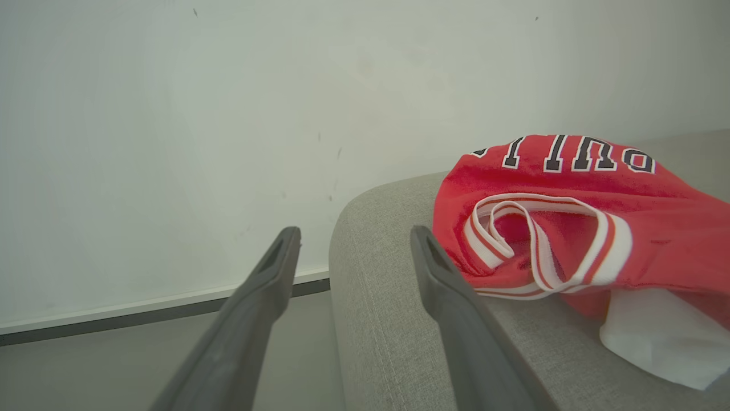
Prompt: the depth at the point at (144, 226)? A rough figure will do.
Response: 0.52 m

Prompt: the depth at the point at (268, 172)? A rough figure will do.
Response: 0.51 m

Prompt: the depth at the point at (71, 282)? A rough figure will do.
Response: 0.56 m

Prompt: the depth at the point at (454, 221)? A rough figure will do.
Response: 0.21 m

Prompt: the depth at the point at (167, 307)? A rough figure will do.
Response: 0.62 m

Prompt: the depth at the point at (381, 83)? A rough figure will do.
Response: 0.47 m

